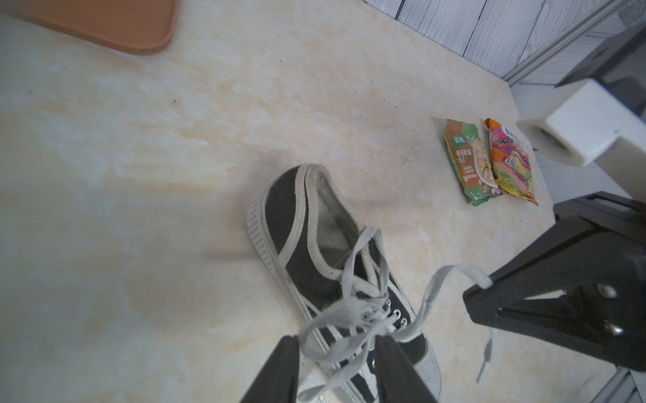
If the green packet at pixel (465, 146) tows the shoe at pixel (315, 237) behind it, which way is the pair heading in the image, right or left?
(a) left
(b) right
(b) right
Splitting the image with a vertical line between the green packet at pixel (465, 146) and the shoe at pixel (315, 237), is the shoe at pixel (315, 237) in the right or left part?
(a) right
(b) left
(b) left
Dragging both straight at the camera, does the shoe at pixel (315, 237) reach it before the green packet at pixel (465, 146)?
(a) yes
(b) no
(a) yes
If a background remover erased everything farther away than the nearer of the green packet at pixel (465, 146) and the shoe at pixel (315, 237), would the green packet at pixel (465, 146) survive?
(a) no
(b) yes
(a) no
